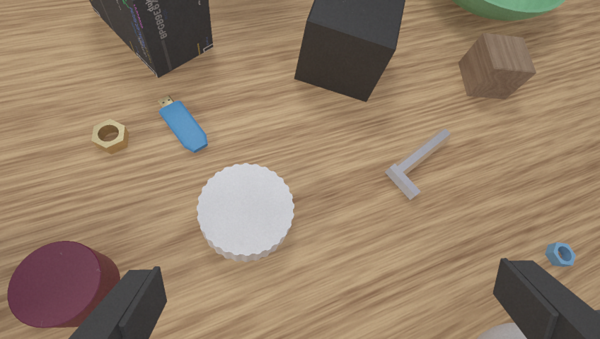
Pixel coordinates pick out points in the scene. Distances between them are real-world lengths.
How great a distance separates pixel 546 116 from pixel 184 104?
0.262 metres

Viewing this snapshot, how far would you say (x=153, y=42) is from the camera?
0.634 feet

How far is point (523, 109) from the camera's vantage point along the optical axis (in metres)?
0.257

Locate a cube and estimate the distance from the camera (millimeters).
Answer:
[349, 44], 196 millimeters

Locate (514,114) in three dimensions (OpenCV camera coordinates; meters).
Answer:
(0.159, -0.041, 0.254)

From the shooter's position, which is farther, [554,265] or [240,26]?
[240,26]

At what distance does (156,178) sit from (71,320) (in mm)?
79

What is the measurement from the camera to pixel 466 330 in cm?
18.4

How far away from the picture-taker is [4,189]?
17.7 centimetres

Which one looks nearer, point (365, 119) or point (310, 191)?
point (310, 191)

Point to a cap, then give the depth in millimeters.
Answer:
(245, 212), 172 millimeters

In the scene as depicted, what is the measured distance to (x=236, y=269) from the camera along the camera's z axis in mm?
178

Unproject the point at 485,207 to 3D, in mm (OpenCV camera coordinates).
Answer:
(118, 25, 217)

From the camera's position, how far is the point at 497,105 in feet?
0.835

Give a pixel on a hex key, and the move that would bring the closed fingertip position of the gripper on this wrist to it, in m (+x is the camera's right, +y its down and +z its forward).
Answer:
(414,161), offset (0.062, -0.039, 0.109)

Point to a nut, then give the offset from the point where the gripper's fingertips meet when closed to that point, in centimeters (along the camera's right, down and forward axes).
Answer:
[107,130], offset (-11.9, -5.6, 9.0)

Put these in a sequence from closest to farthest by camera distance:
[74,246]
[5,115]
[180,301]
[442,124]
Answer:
[74,246]
[180,301]
[5,115]
[442,124]

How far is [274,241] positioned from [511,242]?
0.488 feet

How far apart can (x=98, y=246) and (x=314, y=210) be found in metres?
0.114

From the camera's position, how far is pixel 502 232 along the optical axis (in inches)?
8.32

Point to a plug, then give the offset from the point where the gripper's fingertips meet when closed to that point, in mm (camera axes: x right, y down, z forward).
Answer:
(182, 124), offset (-78, -60, 97)

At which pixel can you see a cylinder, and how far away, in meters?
[60, 284], 0.140 meters

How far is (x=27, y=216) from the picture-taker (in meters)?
0.173
